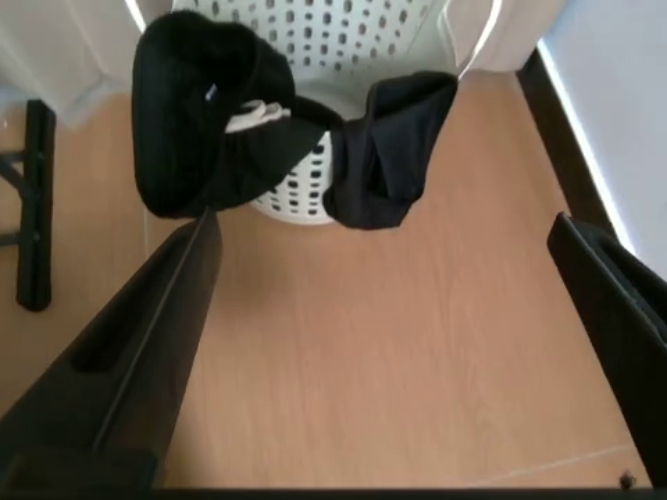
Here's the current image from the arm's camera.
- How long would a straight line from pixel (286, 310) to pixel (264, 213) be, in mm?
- About 193 millimetres.
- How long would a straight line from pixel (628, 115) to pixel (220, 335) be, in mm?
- About 806 millimetres.
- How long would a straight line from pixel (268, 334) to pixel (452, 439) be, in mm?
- About 353 millimetres.
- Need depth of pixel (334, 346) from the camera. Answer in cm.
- About 78.0 centimetres.
